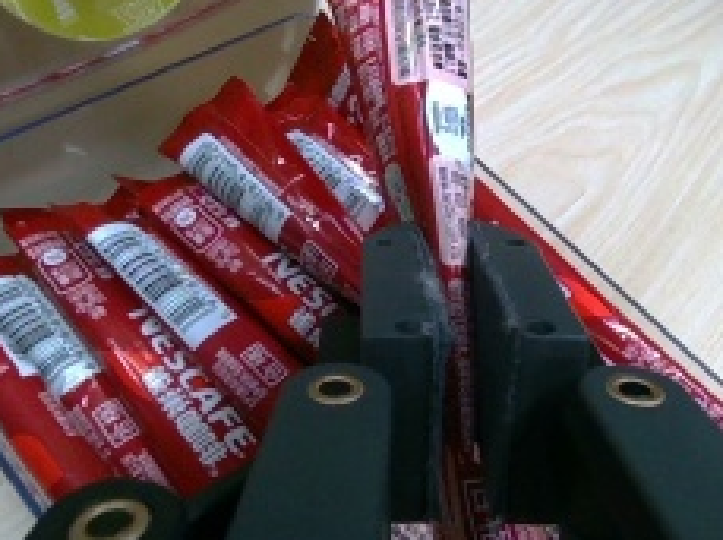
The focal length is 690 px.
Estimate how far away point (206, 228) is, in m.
0.157
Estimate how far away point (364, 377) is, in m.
0.073
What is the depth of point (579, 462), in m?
0.072
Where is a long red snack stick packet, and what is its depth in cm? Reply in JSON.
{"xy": [203, 437], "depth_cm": 13.2}
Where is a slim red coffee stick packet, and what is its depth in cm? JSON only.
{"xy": [36, 333], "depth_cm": 14.2}
